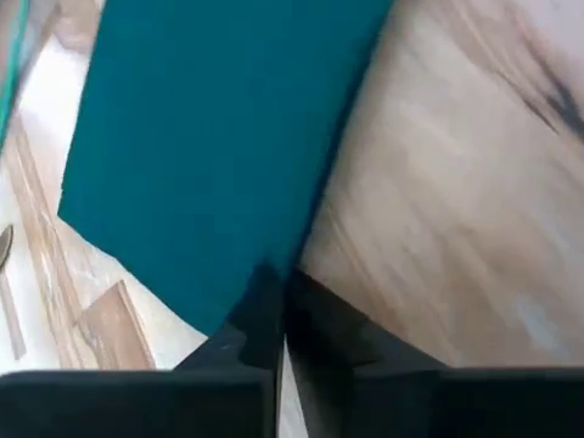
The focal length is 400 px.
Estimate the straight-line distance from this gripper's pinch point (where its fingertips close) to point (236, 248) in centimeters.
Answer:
1.8

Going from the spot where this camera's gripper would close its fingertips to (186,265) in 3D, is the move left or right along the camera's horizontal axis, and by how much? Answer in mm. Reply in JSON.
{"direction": "left", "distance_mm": 31}

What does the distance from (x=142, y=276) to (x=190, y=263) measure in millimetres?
23

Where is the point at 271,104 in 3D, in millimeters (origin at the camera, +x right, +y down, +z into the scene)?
(-6, -30, 103)

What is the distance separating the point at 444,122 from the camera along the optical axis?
80 mm

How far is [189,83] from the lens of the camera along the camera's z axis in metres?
0.12

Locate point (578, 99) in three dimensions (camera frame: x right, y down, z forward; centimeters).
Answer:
(4.6, -1.9, 6.9)

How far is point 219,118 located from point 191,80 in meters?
0.02

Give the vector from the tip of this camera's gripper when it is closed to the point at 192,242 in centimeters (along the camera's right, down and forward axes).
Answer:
(-2.9, -1.1, 0.8)

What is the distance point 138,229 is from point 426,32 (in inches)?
3.97

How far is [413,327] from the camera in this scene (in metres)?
0.08

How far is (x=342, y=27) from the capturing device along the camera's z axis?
3.68 inches

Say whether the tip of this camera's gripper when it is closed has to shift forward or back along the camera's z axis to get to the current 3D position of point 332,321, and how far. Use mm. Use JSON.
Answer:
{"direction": "back", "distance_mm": 35}

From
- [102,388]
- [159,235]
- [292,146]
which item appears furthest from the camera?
[159,235]

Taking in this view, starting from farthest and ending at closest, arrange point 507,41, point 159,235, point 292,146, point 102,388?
point 159,235
point 292,146
point 507,41
point 102,388

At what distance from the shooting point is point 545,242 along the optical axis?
0.234ft

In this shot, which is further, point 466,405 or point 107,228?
point 107,228

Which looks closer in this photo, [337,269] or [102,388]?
[102,388]

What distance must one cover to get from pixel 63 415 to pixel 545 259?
75mm

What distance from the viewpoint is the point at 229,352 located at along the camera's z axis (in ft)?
0.20

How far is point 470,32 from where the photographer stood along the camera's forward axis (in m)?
0.08

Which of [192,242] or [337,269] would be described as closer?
[337,269]

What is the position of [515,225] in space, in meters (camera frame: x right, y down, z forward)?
(0.039, 0.001, 0.073)

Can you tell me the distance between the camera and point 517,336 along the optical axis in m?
0.07

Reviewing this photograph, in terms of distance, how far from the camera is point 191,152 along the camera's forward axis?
0.384 ft

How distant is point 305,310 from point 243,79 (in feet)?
0.21
